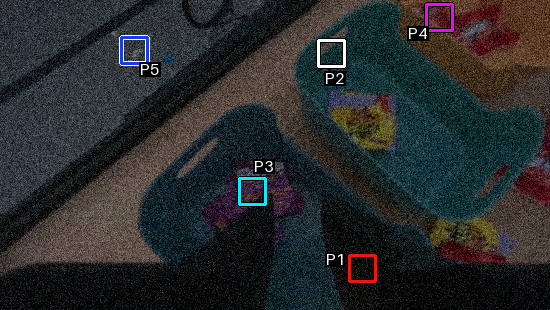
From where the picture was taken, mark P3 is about 27.5 cm away.
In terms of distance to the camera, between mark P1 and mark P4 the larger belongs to mark P4.
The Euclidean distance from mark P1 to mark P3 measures 21.1 cm.
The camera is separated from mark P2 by 30.0 cm.
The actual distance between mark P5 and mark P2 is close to 139.3 cm.
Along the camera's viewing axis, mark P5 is 137.9 cm out.
